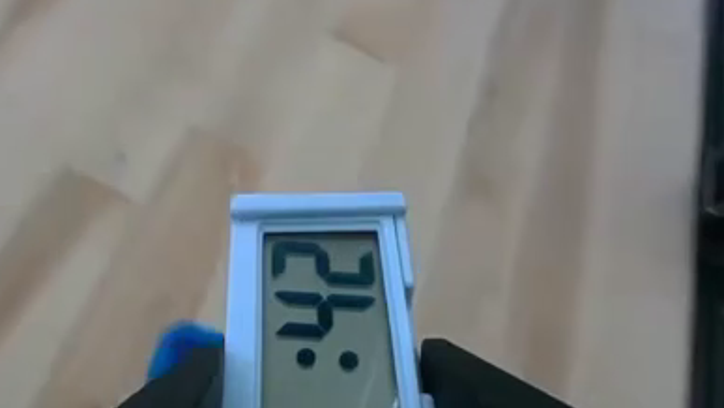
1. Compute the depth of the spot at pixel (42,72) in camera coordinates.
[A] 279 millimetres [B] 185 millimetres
A
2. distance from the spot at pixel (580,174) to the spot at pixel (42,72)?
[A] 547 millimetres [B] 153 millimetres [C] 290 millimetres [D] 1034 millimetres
C
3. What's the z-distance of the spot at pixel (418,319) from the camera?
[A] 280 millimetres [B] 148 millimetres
A
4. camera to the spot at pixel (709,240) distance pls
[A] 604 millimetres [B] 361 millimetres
B
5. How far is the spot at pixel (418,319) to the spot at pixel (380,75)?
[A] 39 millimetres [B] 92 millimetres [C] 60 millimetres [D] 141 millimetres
D
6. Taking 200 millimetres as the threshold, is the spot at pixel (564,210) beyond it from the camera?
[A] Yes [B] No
A
